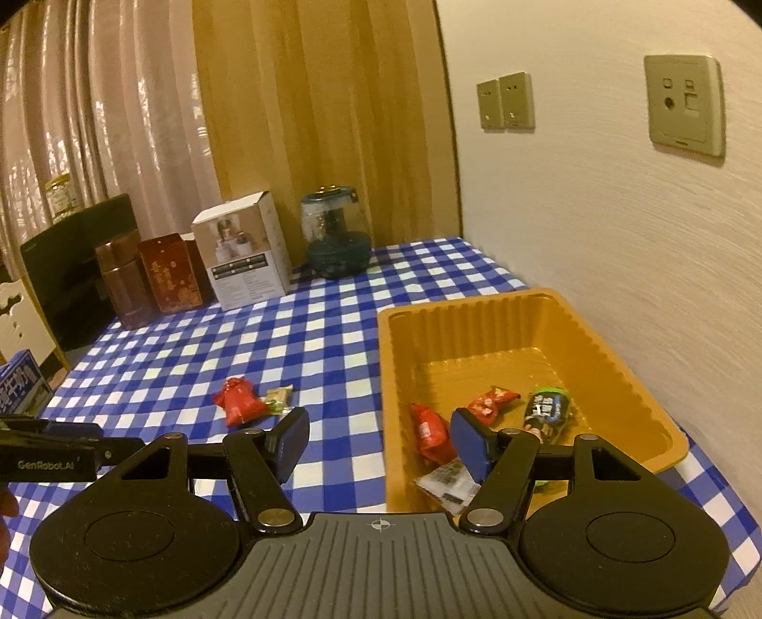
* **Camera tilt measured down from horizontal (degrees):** 28
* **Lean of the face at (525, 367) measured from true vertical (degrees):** 89
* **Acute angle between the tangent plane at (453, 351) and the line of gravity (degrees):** 17
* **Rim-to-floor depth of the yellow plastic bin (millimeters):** 67
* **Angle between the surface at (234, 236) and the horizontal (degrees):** 89
